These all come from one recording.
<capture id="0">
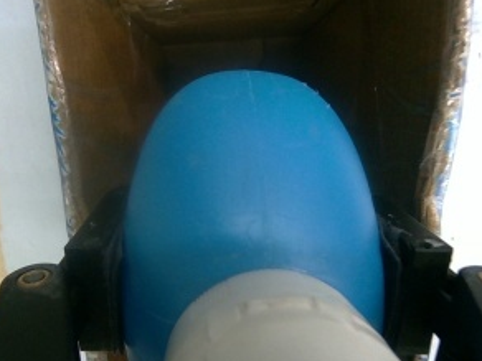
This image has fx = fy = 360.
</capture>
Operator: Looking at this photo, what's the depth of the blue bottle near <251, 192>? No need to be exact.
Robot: roughly 71 mm
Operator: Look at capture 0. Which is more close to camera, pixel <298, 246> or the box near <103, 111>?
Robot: pixel <298, 246>
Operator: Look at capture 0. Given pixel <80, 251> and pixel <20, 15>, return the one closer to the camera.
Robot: pixel <80, 251>
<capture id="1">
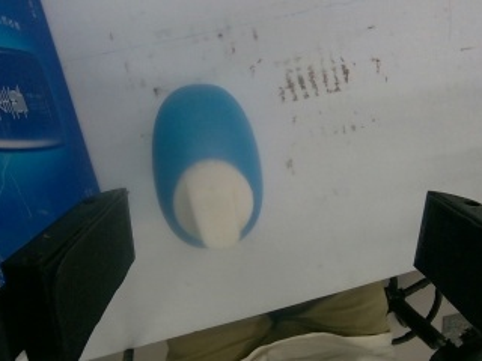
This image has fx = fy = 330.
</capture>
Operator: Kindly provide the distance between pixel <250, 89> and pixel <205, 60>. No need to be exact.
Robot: roughly 49 mm
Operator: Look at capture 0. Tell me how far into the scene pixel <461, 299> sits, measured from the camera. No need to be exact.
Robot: roughly 70 mm
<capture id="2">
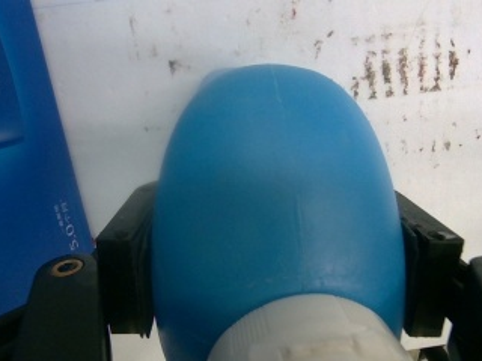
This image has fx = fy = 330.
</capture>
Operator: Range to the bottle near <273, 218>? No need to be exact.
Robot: roughly 70 mm
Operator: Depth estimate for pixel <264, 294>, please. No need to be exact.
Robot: roughly 65 mm
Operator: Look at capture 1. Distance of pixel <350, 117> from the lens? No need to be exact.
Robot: roughly 329 mm
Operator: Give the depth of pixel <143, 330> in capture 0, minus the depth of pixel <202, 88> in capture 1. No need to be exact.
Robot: -230 mm
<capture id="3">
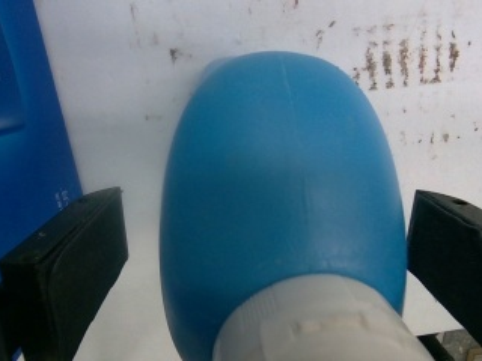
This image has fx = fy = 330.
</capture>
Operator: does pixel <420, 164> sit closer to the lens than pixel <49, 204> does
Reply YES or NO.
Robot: NO
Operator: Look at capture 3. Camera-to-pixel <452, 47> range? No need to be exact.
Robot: roughly 215 mm
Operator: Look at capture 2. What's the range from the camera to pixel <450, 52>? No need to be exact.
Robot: roughly 214 mm
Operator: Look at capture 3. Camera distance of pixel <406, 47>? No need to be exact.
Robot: roughly 212 mm
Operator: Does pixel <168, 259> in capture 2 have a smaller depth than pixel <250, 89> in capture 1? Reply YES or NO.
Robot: YES
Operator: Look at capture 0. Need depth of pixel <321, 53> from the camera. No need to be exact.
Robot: roughly 192 mm
